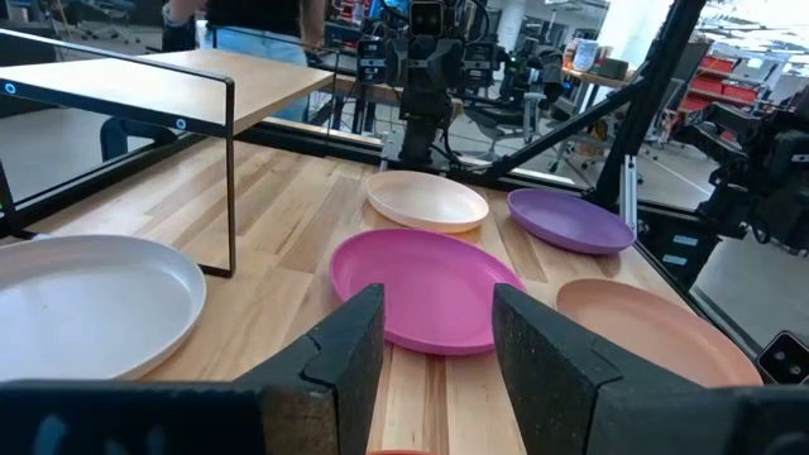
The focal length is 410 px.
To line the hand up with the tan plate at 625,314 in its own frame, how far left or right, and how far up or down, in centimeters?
Right by 23.3 centimeters, down by 18.8 centimeters
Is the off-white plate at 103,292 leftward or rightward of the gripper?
Left
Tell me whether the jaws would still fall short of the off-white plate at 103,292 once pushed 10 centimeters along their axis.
Yes
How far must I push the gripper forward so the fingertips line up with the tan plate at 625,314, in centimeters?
30.2 centimeters
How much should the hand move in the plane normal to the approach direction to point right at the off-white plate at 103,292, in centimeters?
Left by 26.1 centimeters, down by 10.6 centimeters
